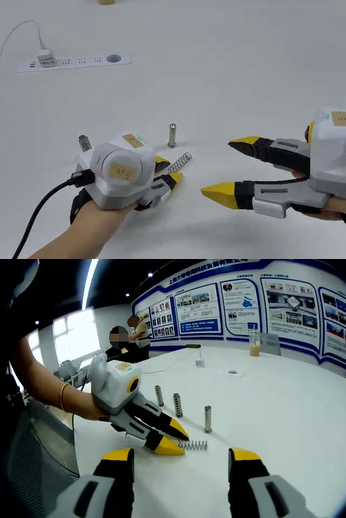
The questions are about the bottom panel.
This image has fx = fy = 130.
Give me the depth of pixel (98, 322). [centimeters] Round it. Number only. 361
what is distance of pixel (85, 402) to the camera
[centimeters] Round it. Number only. 17
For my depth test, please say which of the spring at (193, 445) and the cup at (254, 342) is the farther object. cup
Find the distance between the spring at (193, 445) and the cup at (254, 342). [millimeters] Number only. 790
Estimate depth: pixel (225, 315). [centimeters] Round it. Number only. 187
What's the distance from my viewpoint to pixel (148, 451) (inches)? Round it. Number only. 8
